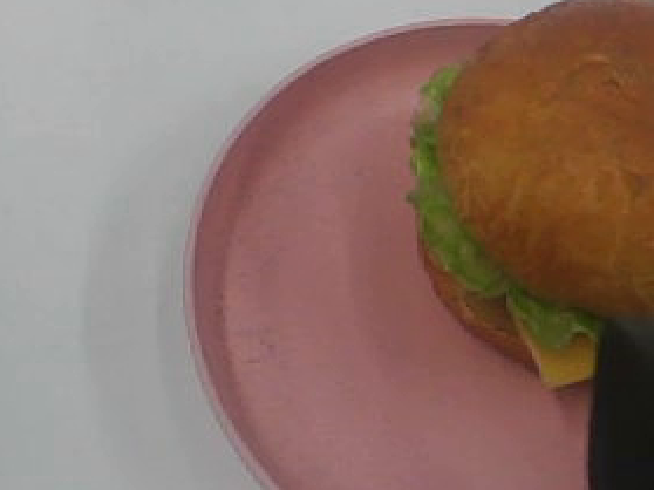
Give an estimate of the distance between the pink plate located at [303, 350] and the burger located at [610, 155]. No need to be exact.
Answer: 13cm
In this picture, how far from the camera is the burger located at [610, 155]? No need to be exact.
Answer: 31cm
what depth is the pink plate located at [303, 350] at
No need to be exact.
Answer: 38cm
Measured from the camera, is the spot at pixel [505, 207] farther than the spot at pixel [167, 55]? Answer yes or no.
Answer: no
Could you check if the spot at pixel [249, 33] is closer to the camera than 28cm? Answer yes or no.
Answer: no
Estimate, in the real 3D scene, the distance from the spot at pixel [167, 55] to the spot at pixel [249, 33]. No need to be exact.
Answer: 3cm
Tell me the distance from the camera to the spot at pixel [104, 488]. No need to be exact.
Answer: 37cm
